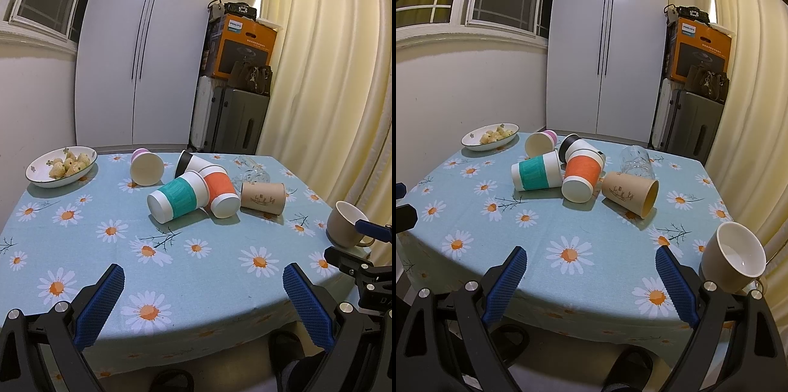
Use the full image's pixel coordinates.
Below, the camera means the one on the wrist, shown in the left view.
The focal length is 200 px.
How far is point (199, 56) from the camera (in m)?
1.262
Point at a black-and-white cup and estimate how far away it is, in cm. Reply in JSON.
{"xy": [189, 160], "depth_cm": 41.7}
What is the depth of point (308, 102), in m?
0.957
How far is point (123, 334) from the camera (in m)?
0.181
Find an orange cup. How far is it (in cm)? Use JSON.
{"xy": [221, 194], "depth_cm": 35.1}
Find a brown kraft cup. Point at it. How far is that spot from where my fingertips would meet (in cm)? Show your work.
Where the fingertips would meet: at (205, 262), depth ≈ 13.1 cm
Brown kraft cup: at (262, 197), depth ≈ 38.2 cm
Ahead = object depth - fingertip depth = 38.2 - 13.1 = 25.1 cm
Right of the fingertips ≈ 11.4 cm
Down from the fingertips ≈ -6.0 cm
Straight-line distance = √(ahead² + right² + down²) = √(25.1² + 11.4² + (-6.0)²) = 28.2 cm
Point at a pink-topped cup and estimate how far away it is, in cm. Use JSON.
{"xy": [146, 167], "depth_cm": 40.7}
